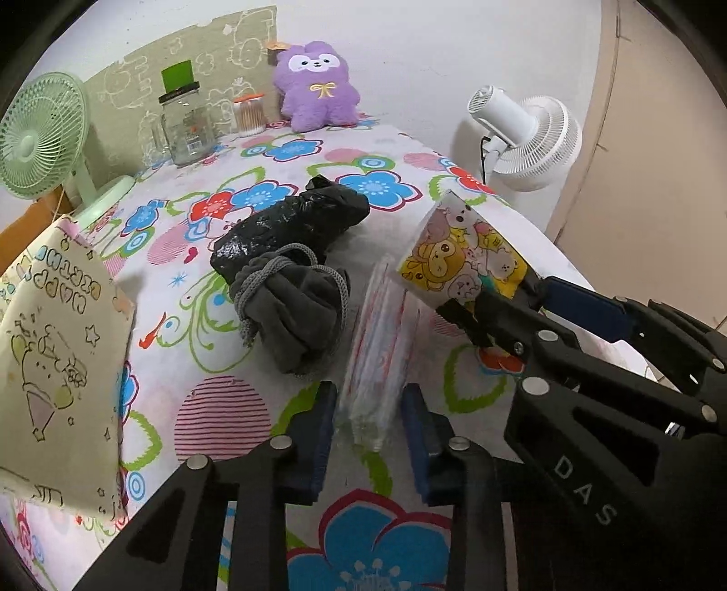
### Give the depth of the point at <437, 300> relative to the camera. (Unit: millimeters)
127

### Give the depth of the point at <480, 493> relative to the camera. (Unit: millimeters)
52

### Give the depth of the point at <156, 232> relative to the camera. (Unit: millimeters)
226

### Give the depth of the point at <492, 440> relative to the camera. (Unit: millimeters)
115

